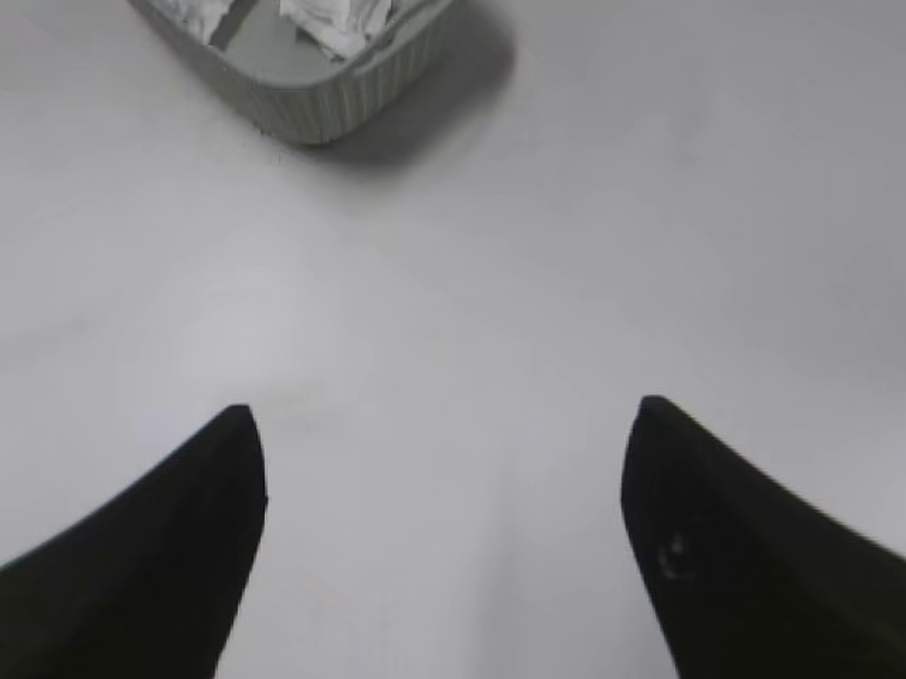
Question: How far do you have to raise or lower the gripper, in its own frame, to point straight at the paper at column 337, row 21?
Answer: In the end effector's frame, the vertical correction needed to align with the paper at column 337, row 21 is 6.1cm up.

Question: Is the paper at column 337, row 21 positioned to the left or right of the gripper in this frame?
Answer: In this image, the paper at column 337, row 21 sits on the gripper's left.

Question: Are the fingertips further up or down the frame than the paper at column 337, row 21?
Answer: In the frame, the fingertips appear further down.

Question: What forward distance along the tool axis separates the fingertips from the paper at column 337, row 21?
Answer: Projected onto the approach axis, the distance from the fingertips to the paper at column 337, row 21 comes to 31.8cm.

